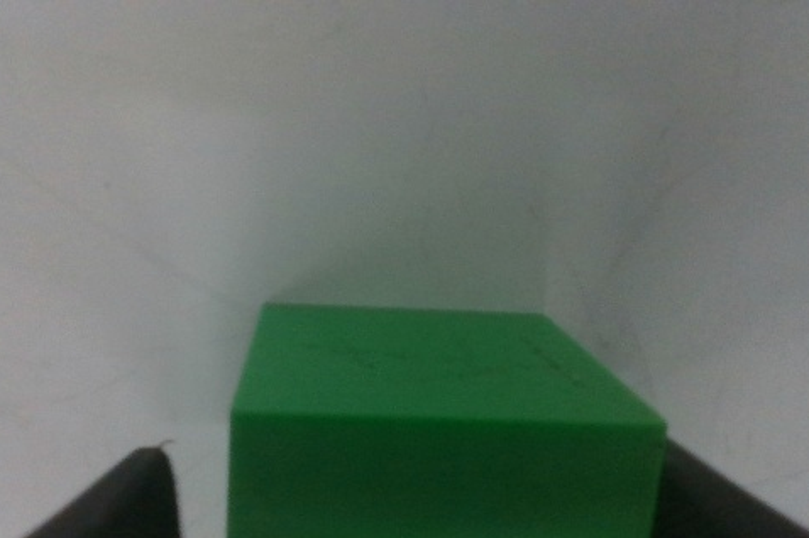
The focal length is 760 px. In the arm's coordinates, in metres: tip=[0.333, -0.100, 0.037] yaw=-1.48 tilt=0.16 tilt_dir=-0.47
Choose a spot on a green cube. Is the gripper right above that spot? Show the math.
Green cube: pixel (447, 449)
Spot straight below the gripper: (406, 492)
Offset right in the image ≈ 0.003 m
Offset up in the image ≈ 0.016 m
Image right, in the arm's axes = (cos(yaw), sin(yaw)) = (cos(-1.48), sin(-1.48)) = (0.091, -0.996)
Image up, in the arm's axes = (-sin(yaw), cos(yaw)) = (0.996, 0.091)
Move = offset right × image right + offset up × image up = 0.003 × (0.091, -0.996) + 0.016 × (0.996, 0.091) = (0.016, -0.002) m
New position = tip + move = (0.333, -0.100) + (0.016, -0.002) = (0.349, -0.102) m
Distance to move = √(0.016² + (-0.002)²) = 0.016 m
Lined up (within 0.02 m)? 0.016 < 0.02, so yes
